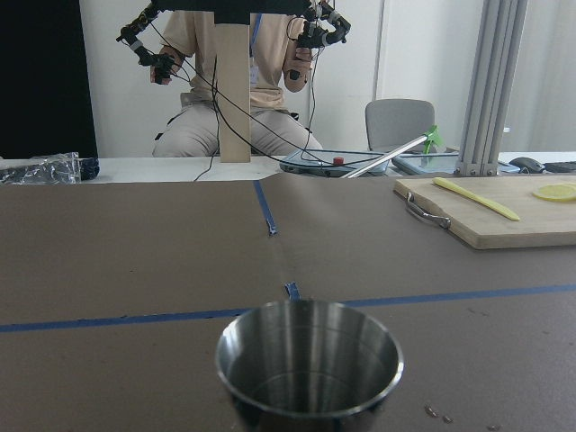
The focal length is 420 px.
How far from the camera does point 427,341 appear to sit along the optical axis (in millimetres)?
300

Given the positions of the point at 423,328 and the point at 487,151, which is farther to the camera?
the point at 487,151

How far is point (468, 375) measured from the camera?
0.877 ft

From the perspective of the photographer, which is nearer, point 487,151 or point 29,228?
point 29,228

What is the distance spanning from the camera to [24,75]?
2157 millimetres

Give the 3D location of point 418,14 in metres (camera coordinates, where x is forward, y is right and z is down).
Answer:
(2.531, 0.790, -1.234)

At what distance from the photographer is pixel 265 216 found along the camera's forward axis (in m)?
0.539

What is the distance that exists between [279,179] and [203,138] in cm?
83.2

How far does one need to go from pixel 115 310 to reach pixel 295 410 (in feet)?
0.806

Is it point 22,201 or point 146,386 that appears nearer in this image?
point 146,386

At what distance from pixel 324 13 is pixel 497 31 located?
70.9 cm

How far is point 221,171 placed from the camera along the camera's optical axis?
1.193 meters

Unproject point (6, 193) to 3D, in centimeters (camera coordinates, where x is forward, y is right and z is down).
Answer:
(61.0, -41.2, -3.6)

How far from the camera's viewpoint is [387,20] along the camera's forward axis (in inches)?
98.76

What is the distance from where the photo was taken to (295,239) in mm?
471

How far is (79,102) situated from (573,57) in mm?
2694

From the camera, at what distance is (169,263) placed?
410mm

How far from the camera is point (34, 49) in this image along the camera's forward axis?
2128 millimetres

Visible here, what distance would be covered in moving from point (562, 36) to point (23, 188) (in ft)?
8.982

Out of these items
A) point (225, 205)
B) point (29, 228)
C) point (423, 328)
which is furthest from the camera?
point (225, 205)

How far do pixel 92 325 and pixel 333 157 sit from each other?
3.335ft

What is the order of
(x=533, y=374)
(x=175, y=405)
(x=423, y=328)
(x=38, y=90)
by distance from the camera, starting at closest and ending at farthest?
(x=175, y=405) → (x=533, y=374) → (x=423, y=328) → (x=38, y=90)

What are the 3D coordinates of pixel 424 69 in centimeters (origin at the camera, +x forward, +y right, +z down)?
(265.1, 86.1, -94.3)
